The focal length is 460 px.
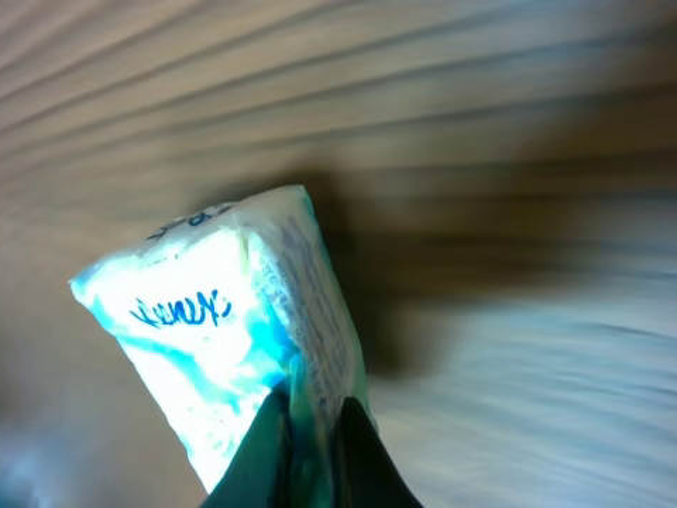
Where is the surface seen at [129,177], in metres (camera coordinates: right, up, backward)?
(-0.062, 0.023, -0.134)

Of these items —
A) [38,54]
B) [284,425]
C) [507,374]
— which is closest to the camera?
[284,425]

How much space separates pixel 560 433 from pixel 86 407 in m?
0.271

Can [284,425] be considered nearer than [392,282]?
Yes

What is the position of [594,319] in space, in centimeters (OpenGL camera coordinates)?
(4.8, -1.2, -8.6)

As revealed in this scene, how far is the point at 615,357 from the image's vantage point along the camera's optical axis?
88 millimetres

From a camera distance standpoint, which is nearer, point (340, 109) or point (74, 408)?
point (340, 109)

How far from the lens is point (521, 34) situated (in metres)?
0.069

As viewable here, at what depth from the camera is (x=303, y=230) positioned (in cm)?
8.8

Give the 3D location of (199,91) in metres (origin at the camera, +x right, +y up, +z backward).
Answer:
(-0.032, 0.038, -0.105)

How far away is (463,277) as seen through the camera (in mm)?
95

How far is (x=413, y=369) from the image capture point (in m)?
0.116

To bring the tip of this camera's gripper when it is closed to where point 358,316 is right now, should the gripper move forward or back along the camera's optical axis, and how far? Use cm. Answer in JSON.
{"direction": "forward", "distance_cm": 2.1}

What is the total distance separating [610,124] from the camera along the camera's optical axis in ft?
0.227

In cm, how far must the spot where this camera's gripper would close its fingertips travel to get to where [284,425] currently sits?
1.8

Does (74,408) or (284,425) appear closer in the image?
(284,425)

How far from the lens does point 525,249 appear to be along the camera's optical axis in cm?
8.6

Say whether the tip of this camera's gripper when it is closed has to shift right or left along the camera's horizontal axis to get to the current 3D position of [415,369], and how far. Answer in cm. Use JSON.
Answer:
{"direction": "right", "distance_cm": 2.2}

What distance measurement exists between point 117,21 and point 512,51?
0.296ft

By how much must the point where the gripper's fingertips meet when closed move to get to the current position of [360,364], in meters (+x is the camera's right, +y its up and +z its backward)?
(0.008, 0.010, -0.007)

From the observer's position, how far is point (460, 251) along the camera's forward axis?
3.64 inches

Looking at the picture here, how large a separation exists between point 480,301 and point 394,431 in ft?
0.188

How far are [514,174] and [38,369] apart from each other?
311 mm

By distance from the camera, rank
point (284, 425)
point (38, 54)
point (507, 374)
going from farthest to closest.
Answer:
point (38, 54)
point (507, 374)
point (284, 425)

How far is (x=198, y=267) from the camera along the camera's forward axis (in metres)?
0.079

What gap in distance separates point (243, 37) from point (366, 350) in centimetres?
8.0

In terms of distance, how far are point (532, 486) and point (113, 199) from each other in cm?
14.6
